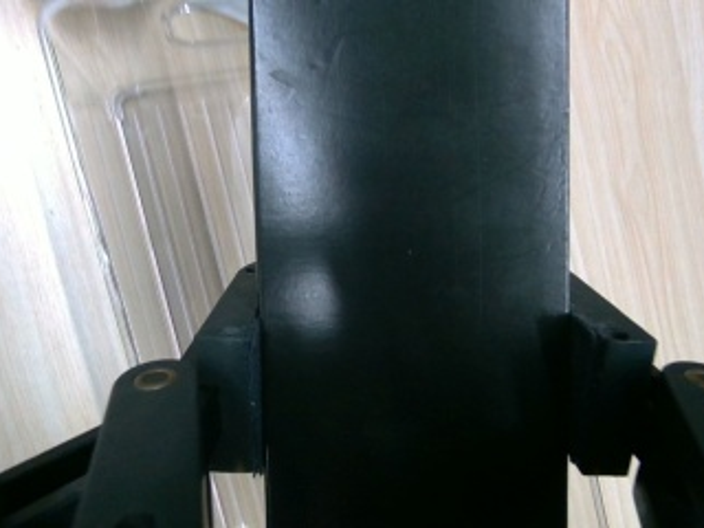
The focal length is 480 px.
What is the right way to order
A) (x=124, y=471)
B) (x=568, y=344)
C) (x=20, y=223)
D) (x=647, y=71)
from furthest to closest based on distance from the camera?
(x=647, y=71)
(x=20, y=223)
(x=568, y=344)
(x=124, y=471)

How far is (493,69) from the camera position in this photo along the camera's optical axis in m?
0.07

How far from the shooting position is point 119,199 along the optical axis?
21.9cm

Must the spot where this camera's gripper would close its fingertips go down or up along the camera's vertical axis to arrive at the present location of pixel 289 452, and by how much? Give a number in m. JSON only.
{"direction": "down", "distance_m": 0.022}

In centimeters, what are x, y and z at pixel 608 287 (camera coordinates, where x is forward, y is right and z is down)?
(28.3, 15.3, 1.4)

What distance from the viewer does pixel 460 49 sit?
6.6 cm

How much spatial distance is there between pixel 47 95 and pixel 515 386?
231 mm

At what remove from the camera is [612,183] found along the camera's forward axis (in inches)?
11.18

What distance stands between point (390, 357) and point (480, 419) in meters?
0.02

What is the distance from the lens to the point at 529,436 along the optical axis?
0.240 ft

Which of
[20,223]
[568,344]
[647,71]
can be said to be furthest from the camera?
[647,71]

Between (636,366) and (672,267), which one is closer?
(636,366)

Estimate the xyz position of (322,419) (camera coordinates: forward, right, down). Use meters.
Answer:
(0.072, -0.004, 0.023)

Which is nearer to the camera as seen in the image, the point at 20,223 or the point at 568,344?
the point at 568,344

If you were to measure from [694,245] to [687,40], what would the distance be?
0.425 feet

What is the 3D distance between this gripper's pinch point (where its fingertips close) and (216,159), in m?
0.15

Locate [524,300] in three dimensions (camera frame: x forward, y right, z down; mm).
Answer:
(71, 26, 5)

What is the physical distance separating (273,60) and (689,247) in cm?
32.3

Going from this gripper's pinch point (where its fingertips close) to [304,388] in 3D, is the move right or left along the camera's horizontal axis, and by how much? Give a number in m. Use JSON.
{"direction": "left", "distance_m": 0.017}

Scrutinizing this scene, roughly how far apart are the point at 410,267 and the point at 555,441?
0.04 m

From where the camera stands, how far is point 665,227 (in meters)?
0.29

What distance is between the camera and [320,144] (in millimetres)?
66

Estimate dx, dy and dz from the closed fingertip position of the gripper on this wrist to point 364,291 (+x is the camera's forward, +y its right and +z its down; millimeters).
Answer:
(-43, -8, -2)

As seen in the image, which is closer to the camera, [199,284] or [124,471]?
[124,471]

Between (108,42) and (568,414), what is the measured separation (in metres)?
0.24

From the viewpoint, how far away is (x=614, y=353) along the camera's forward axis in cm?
6.6

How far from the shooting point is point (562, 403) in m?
0.07
